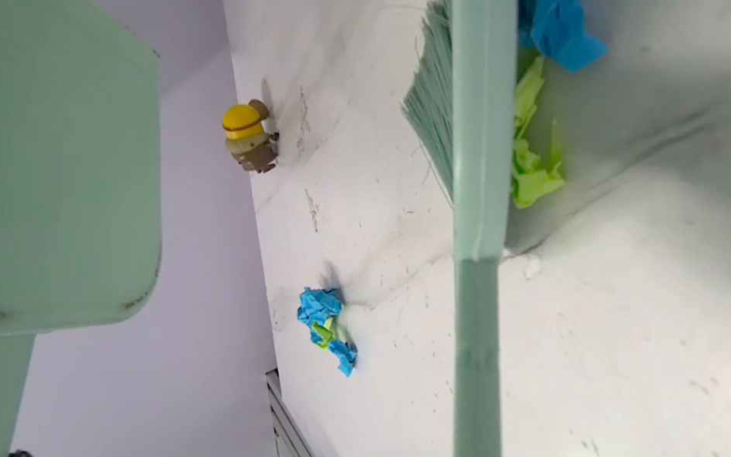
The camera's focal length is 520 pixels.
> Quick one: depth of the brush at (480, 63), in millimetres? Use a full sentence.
The brush at (480, 63) lies at roughly 80 mm from the camera.
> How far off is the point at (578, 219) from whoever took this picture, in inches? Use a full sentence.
The z-distance from the camera to the point at (578, 219) is 5.6 in.
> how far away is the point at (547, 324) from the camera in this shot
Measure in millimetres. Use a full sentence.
The point at (547, 324) has a depth from the camera of 163 mm.
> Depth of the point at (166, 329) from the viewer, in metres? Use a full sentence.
In this image, the depth of the point at (166, 329) is roughly 0.597 m.
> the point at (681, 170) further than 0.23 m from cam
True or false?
false
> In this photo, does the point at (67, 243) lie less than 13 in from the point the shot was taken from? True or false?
true
